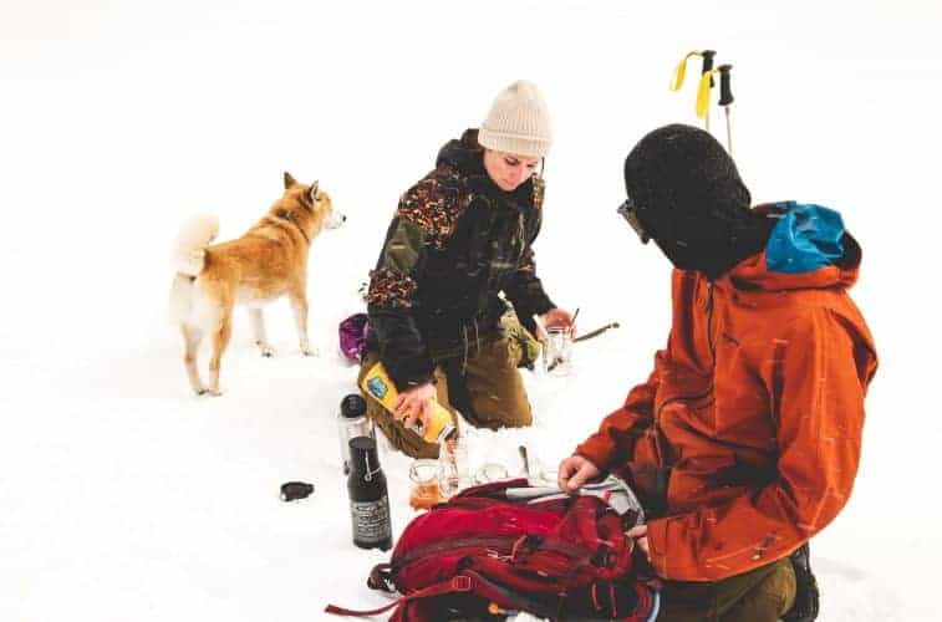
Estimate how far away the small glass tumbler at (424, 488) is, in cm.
281.1
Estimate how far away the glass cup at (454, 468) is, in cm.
289.5
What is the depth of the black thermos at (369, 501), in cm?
240.0
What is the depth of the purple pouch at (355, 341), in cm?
395.9
